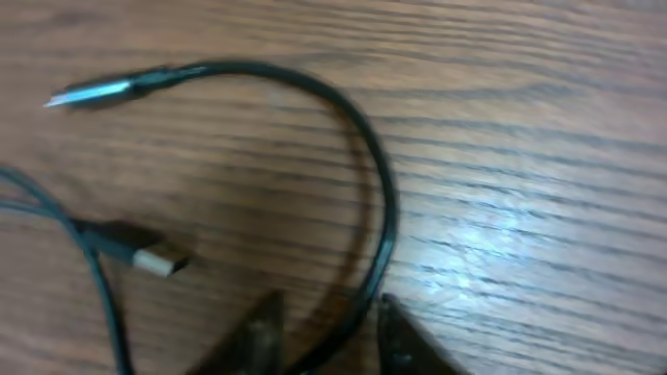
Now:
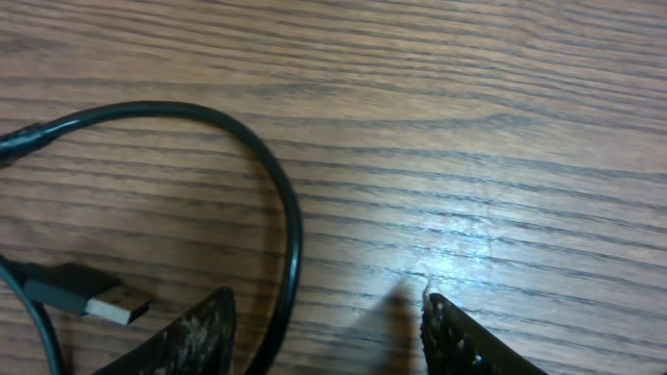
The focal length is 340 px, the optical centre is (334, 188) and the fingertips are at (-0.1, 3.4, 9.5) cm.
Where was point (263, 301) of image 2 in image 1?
[290, 261]
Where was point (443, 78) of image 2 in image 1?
[479, 47]
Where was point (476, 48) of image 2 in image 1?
[517, 14]
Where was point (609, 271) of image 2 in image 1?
[646, 249]
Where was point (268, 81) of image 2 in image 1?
[299, 51]
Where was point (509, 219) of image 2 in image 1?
[541, 192]
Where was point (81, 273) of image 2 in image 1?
[130, 229]
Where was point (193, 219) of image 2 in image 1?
[229, 183]
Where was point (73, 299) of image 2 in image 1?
[123, 249]
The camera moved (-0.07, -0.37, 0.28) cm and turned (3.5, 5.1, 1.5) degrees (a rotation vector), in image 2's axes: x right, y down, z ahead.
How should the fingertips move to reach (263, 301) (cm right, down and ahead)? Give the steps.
Same point in image 1: (290, 261)
Lens distortion: small
With the camera's turn undone = (290, 261) rotated by (-3.5, -5.1, -1.5) degrees = (260, 286)
Shift in y = 286 - 301 = -15 px
Pixels from centre = 286 - 188 = 98 px
Depth = (focal length * move down - pixels from centre * move ahead) / shift = (340 * (-0.37) - 98 * 0.28) / (-15) = (-125.8 - 27.44) / (-15) = -153.24 / (-15) = 10.2 cm
Right of the camera = (x - centre x) * depth / focal length = (263 - 334) * 10.2 / 340 = -2.1 cm
Down from the camera = (y - centre y) * depth / focal length = (301 - 188) * 10.2 / 340 = 3.4 cm
Offset = (right, down, depth) - fingertips = (-2.1, 3.4, 10.2) - (-0.1, 3.4, 9.5) = (-2.0, 0.0, 0.7) cm
If I closed now, would that point be between the fingertips? maybe
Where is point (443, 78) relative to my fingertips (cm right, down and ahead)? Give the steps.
Same point in image 1: (479, 47)
Lens distortion: small
With the camera's turn undone = (479, 47) rotated by (-3.5, -5.1, -1.5) degrees = (438, 72)
Shift in y = 72 - 78 = -6 px, too small to triangulate
Depth ≈ 12.7 cm
Right of the camera = (x - centre x) * depth / focal length = (443 - 334) * 12.7 / 340 = 4.1 cm
Down from the camera = (y - centre y) * depth / focal length = (78 - 188) * 12.7 / 340 = -4.1 cm
Offset = (right, down, depth) - fingertips = (4.1, -4.1, 12.7) - (-0.1, 3.4, 9.5) = (4.2, -7.5, 3.2) cm
If I closed now, would that point be between the fingertips? no
